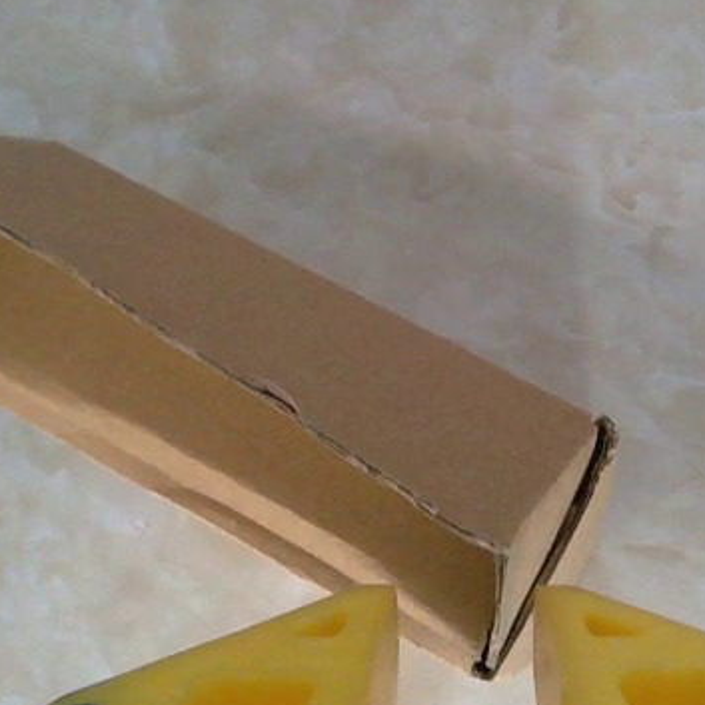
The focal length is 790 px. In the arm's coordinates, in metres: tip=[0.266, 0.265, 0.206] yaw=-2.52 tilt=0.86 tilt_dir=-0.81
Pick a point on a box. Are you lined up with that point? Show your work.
Box: pixel (228, 424)
Going straight down, the gripper lands at: (553, 647)
Error right in the picture ≈ -0.055 m
Error up in the picture ≈ 0.040 m
Picture right, in the arm's axes = (cos(yaw), sin(yaw)) = (cos(-2.52), sin(-2.52)) = (-0.813, -0.582)
Picture up, in the arm's axes = (-sin(yaw), cos(yaw)) = (0.582, -0.813)
Move = error right · picture right + error up · picture up = -0.055 · (-0.813, -0.582) + 0.040 · (0.582, -0.813) = (0.068, -0.001) m
Target = tip + move = (0.266, 0.265) + (0.068, -0.001) = (0.334, 0.264) m
Distance to move = √(0.068² + (-0.001)²) = 0.068 m
Lined up (within 0.02 m)? 0.068 ≥ 0.02, so no
